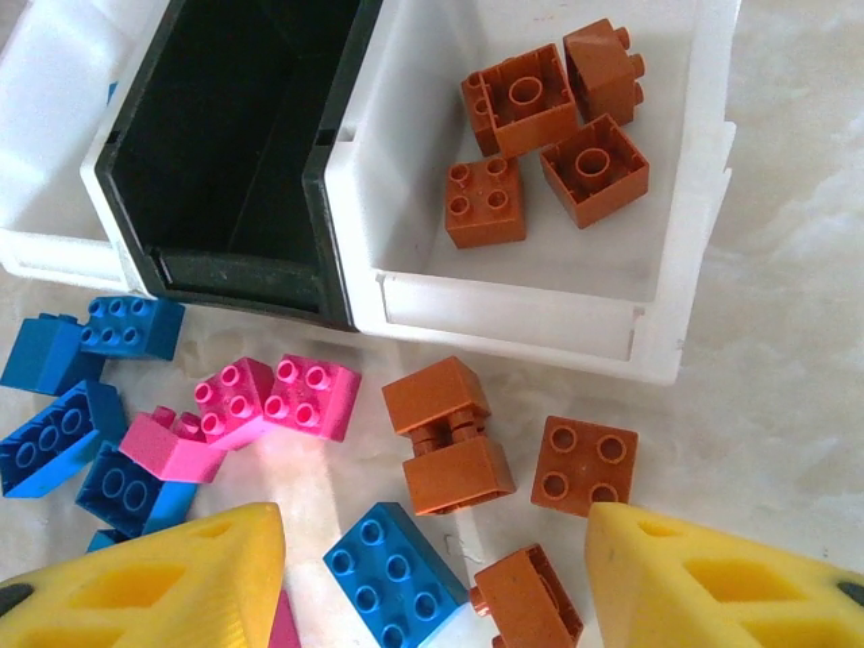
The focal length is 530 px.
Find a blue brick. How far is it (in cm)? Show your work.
Location: (392, 574)
Edge pixels: (355, 609), (432, 548)
Apparent size = √((432 − 355)² + (609 − 548)²) = 98 px
Real size ≈ 3.5 cm
Distance = focal length × real size / apparent size = 530 × 3.5 / 98 = 18.9 cm
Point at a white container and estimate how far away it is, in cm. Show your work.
Location: (586, 313)
Edge pixels: (340, 130), (722, 196)
Apparent size = √((722 − 340)² + (196 − 130)²) = 388 px
Real size ≈ 12.3 cm
Distance = focal length × real size / apparent size = 530 × 12.3 / 388 = 16.8 cm
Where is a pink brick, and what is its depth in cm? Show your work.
Location: (166, 444)
Edge pixels: (133, 421), (218, 471)
Apparent size = √((218 − 133)² + (471 − 421)²) = 99 px
Real size ≈ 4.4 cm
Distance = focal length × real size / apparent size = 530 × 4.4 / 99 = 23.6 cm
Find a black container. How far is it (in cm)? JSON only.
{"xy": [213, 158], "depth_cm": 27.5}
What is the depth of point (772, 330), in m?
0.192
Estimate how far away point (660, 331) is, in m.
0.163
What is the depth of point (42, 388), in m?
0.272
